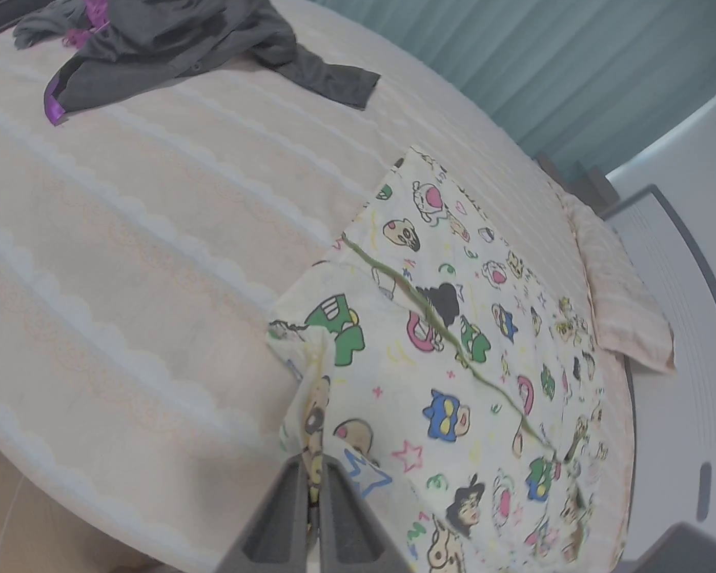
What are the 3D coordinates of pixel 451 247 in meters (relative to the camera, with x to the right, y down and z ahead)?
(0.099, -0.042, 0.280)

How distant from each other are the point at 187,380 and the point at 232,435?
3.9cm

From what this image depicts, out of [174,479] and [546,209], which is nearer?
[174,479]

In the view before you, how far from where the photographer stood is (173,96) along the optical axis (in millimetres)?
206

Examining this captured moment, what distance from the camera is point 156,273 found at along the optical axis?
133 mm

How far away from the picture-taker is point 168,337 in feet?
0.398

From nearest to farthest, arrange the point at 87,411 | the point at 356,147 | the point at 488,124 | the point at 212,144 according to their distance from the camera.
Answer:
the point at 87,411 < the point at 212,144 < the point at 356,147 < the point at 488,124

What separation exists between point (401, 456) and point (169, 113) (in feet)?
1.167

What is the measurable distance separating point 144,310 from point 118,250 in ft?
0.154

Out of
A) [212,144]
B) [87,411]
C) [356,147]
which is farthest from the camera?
[356,147]

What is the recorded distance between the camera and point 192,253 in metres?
0.150

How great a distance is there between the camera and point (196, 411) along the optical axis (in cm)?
11.3

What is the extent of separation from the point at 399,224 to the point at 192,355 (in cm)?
20.8

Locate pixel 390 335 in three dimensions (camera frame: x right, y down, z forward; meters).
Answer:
(0.024, 0.035, 0.193)

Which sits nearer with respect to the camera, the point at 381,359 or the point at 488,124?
the point at 381,359

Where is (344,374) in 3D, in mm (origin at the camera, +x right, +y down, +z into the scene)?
(-8, 56, 164)

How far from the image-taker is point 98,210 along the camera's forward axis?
0.126 metres

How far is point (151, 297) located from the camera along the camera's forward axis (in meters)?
0.125

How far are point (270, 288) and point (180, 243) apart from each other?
0.223ft

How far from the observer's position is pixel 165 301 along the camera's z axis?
0.129 m

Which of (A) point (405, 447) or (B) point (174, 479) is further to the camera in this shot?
(A) point (405, 447)

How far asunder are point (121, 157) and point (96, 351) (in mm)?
157

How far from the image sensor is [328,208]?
0.755 feet
